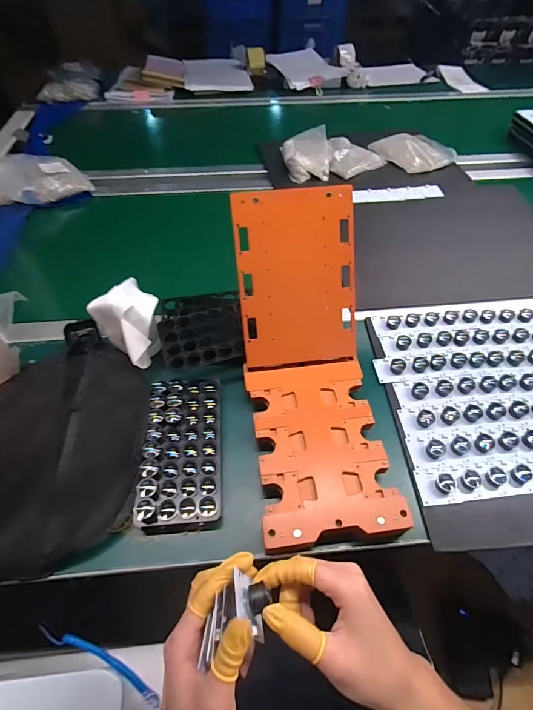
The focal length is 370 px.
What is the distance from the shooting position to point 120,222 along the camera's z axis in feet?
3.150

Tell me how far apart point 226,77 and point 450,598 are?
1.674 meters

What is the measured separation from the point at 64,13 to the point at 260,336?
100.30 inches

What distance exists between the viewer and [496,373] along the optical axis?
57.3 centimetres

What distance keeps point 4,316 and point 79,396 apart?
151mm

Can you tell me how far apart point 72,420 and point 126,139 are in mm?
1071

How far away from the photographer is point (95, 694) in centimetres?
44.0

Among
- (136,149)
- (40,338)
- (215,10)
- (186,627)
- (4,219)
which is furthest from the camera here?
(215,10)

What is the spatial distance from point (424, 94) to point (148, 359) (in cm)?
133.6

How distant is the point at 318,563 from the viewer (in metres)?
0.306

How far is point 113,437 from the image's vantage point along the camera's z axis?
49.3 cm

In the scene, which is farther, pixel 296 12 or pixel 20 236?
pixel 296 12

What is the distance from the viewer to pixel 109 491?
0.471 m

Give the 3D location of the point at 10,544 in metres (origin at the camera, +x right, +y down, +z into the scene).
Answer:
(-0.275, 0.203, 0.398)

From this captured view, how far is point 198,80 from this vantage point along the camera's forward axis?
49.39 inches

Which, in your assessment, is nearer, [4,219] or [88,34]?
[4,219]

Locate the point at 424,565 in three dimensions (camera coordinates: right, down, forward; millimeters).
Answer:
(372, 495, 872)

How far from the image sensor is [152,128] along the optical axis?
1.213 m

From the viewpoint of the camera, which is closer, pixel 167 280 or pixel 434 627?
pixel 434 627

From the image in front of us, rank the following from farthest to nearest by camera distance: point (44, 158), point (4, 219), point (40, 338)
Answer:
point (44, 158) → point (4, 219) → point (40, 338)

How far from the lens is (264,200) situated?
1.561 ft

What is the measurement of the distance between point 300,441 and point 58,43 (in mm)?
2706

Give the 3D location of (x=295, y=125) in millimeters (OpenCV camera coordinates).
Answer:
(102, -799, 1273)
